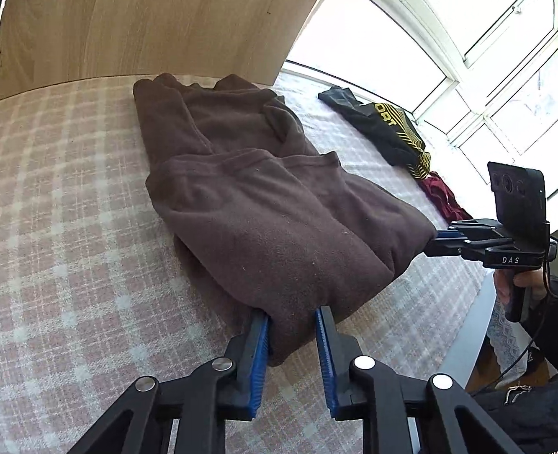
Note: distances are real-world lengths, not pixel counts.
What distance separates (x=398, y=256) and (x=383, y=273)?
0.118 feet

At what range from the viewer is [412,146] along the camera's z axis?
1.410ft

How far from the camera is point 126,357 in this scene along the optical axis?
11.6 cm

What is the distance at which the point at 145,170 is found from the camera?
0.190 m

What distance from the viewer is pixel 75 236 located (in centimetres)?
13.5

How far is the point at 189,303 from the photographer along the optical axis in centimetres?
15.3

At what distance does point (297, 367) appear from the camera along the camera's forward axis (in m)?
0.159

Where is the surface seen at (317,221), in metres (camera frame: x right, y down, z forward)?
(0.022, -0.003, 0.148)

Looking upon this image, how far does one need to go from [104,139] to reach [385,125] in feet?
1.476

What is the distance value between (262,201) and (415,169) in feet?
1.410

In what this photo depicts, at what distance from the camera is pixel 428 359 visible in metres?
0.209

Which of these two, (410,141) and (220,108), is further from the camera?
(410,141)

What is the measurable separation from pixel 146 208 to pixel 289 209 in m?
0.106

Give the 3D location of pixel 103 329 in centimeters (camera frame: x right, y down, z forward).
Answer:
(-10.6, 5.8, 11.8)

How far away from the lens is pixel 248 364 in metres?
0.071

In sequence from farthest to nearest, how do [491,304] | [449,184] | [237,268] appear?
1. [449,184]
2. [491,304]
3. [237,268]

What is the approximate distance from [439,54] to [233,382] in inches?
36.99

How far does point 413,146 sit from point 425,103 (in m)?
0.638

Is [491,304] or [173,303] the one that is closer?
[173,303]

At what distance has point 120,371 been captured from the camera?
110 mm

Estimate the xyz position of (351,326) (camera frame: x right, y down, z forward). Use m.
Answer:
(0.059, 0.082, 0.195)

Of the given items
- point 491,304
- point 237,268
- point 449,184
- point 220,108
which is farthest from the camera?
point 449,184

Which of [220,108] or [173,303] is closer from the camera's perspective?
[173,303]
